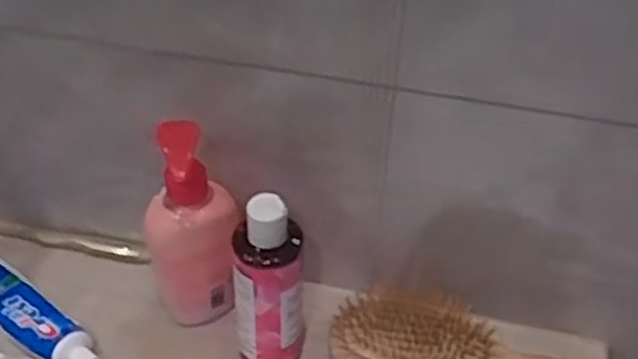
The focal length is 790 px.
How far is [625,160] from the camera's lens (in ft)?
1.725

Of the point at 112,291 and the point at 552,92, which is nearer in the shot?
the point at 552,92

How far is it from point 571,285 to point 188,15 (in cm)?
35.1

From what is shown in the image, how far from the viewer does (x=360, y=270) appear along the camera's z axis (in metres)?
0.651

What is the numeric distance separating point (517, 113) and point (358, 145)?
118 mm

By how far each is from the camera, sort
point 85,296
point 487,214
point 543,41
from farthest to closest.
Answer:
point 85,296 > point 487,214 > point 543,41

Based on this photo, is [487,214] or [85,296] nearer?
[487,214]

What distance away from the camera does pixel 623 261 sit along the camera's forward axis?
1.918ft

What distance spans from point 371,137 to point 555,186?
134 mm

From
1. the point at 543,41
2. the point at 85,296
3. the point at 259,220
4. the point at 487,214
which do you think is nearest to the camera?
the point at 543,41

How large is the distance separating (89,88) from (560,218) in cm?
36.4

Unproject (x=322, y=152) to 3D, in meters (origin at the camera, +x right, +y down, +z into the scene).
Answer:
(0.002, -0.020, 0.589)

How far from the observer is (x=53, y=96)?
24.41 inches

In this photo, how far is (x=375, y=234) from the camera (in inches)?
24.56

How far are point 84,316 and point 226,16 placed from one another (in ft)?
0.926

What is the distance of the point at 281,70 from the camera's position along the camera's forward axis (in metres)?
0.550

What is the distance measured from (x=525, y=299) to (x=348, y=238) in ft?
0.493

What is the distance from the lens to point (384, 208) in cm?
60.8

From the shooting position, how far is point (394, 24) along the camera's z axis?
20.01 inches

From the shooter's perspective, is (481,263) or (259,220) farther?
(481,263)

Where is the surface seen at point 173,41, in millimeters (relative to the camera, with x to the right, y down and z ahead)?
(-101, -95, 553)

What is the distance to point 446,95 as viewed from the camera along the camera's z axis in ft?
1.715

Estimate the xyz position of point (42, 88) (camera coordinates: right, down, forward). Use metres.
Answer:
(-0.215, -0.071, 0.618)
